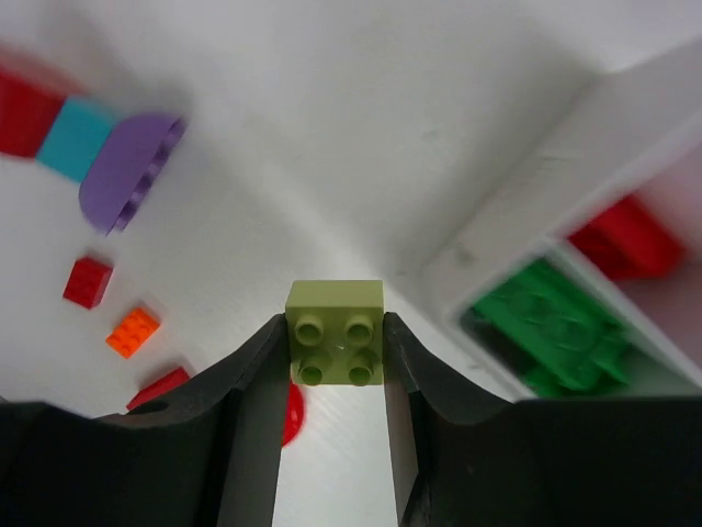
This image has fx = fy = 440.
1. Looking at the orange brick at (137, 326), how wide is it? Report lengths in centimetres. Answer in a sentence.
In reality, the orange brick at (137, 326) is 1.5 cm wide.
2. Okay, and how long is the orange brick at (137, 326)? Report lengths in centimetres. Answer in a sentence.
Physically, the orange brick at (137, 326) is about 2.6 cm in length.
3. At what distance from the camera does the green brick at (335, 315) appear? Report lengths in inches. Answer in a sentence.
The green brick at (335, 315) lies at roughly 5.5 in from the camera.
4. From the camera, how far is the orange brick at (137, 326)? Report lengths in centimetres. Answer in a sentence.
The distance from the camera to the orange brick at (137, 326) is 23.2 cm.
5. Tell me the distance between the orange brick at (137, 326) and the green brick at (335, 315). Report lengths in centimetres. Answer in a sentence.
The distance separating the orange brick at (137, 326) and the green brick at (335, 315) is roughly 14.4 cm.
